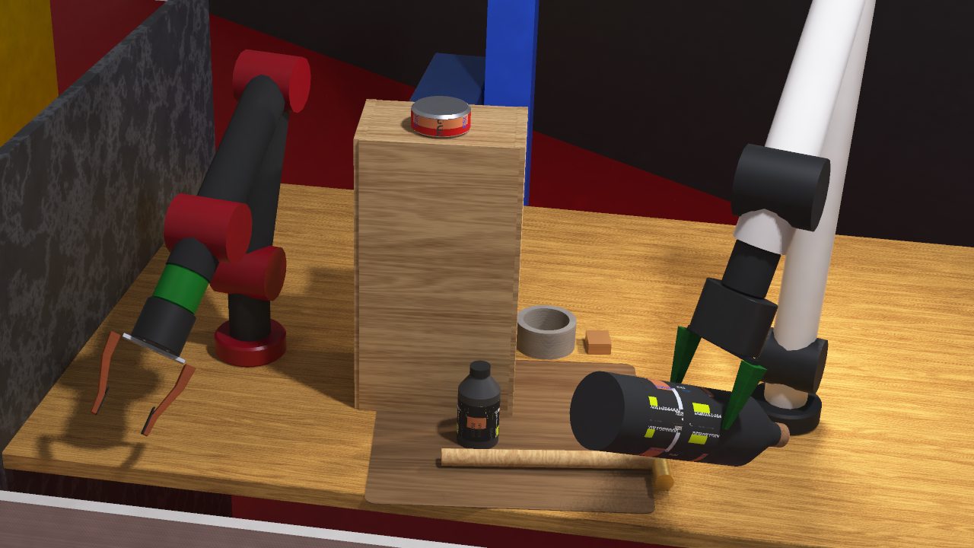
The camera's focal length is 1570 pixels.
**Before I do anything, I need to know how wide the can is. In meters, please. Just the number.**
0.08

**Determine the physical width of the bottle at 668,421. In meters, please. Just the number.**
0.08

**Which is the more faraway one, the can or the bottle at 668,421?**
can

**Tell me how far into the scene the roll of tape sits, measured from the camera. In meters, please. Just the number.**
2.52

